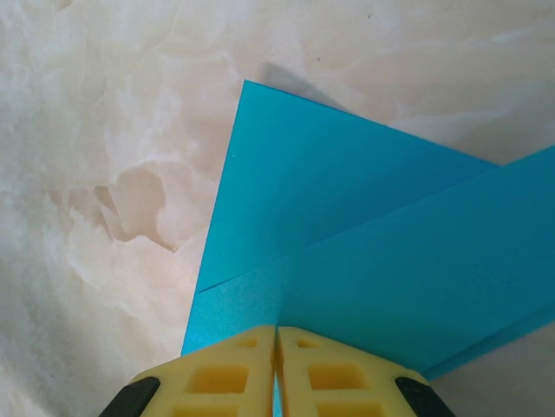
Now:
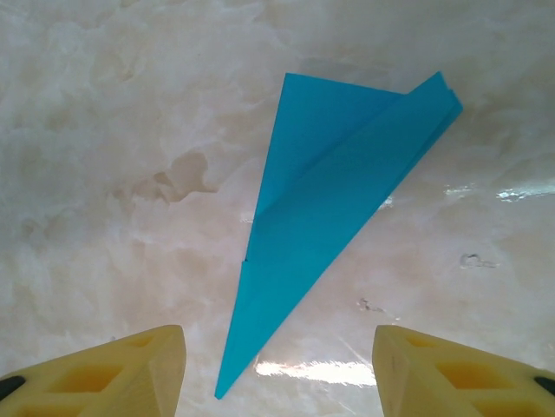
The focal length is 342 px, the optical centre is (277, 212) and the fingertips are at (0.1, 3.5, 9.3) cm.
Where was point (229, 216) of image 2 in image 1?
[187, 298]
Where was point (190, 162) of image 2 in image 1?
[142, 186]
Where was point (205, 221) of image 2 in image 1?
[157, 289]
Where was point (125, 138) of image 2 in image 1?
[63, 114]
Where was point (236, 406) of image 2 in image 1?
out of view
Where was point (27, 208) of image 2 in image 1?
out of view
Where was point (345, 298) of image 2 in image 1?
out of view
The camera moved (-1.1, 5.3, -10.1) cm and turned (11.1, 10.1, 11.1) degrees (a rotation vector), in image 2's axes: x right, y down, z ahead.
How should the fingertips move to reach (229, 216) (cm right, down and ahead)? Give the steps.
Match in image 1: (187, 298)
Lens distortion: small
Without the rotation = (187, 298) rotated by (-11.1, -10.1, -11.1) degrees = (137, 406)
Shift in y = 406 - 216 = 190 px
Pixels from centre = 406 - 212 = 194 px
Depth = (focal length * move down - pixels from centre * move ahead) / shift = (342 * 5.3 - 194 * (-10.1)) / 190 = (1812.6 - (-1959.4)) / 190 = 3772 / 190 = 19.9 cm
Right of the camera = (x - centre x) * depth / focal length = (229 - 277) * 19.9 / 342 = -2.8 cm
Down from the camera = (y - centre y) * depth / focal length = (216 - 212) * 19.9 / 342 = 0.2 cm
From the fingertips = (right, down, depth) - fingertips = (-2.8, 0.2, 19.9) - (0.1, 3.5, 9.3) = (-2.9, -3.3, 10.6) cm
If I closed now, would that point be between the fingertips? no
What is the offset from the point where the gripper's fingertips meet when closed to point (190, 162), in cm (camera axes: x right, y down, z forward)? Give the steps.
Match in image 1: (142, 186)
Lens distortion: small
Without the rotation = (142, 186) rotated by (-11.1, -10.1, -11.1) degrees = (68, 289)
Shift in y = 289 - 162 = 127 px
Pixels from centre = 289 - 212 = 77 px
Depth = (focal length * move down - pixels from centre * move ahead) / shift = (342 * 5.3 - 77 * (-10.1)) / 127 = (1812.6 - (-777.7)) / 127 = 2590.3 / 127 = 20.4 cm
Right of the camera = (x - centre x) * depth / focal length = (190 - 277) * 20.4 / 342 = -5.2 cm
Down from the camera = (y - centre y) * depth / focal length = (162 - 212) * 20.4 / 342 = -3.0 cm
From the fingertips = (right, down, depth) - fingertips = (-5.2, -3.0, 20.4) - (0.1, 3.5, 9.3) = (-5.3, -6.5, 11.1) cm
If I closed now, would that point be between the fingertips? no
